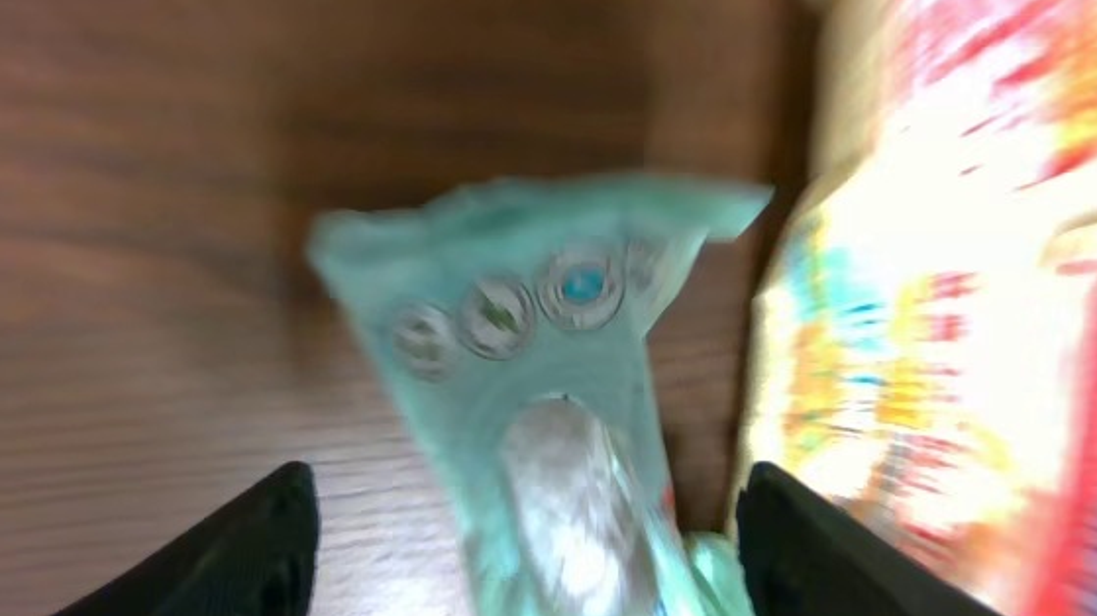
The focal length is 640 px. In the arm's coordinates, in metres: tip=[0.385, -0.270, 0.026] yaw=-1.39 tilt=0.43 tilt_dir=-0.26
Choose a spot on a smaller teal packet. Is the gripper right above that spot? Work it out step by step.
Smaller teal packet: at (550, 373)
Going straight down, the gripper lands at: (502, 469)
Gap right in the picture ~ 0.008 m
Gap up in the picture ~ 0.016 m
Picture right, in the arm's axes = (cos(yaw), sin(yaw)) = (cos(-1.39), sin(-1.39)) = (0.180, -0.984)
Picture up, in the arm's axes = (-sin(yaw), cos(yaw)) = (0.984, 0.180)
Move = gap right * picture right + gap up * picture up = 0.008 * (0.180, -0.984) + 0.016 * (0.984, 0.180) = (0.017, -0.005) m
New position = tip + move = (0.385, -0.270) + (0.017, -0.005) = (0.402, -0.275) m
Length of the move = sqrt(0.017**2 + (-0.005)**2) = 0.018 m
Lined up (within 0.02 m)? 0.018 < 0.02, so yes
